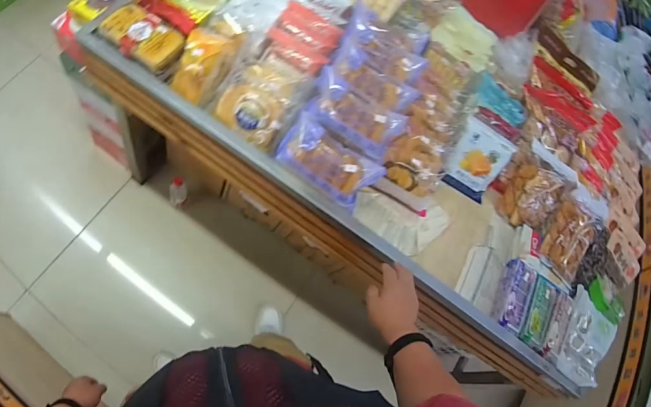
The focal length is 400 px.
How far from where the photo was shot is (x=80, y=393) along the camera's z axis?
20.40 inches

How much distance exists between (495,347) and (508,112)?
54.8 centimetres

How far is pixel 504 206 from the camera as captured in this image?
939mm

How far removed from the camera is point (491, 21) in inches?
38.42

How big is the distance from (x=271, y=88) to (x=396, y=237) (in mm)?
400

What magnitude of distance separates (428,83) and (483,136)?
18.2 cm

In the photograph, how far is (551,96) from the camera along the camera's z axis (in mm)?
930

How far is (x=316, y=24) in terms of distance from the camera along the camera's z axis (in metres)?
0.809

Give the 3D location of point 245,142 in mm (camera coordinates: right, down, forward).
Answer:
(-152, -117, 749)

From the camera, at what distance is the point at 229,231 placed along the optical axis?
1.463 metres

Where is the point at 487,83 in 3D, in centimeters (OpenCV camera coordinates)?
(43.5, -27.4, 93.9)

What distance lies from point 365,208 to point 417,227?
129 millimetres

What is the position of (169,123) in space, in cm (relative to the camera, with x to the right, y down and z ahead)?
(-33.4, -17.0, 79.9)

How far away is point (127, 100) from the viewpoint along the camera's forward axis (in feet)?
2.711

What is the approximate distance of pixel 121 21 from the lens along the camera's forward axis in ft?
2.279

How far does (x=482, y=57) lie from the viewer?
936 mm
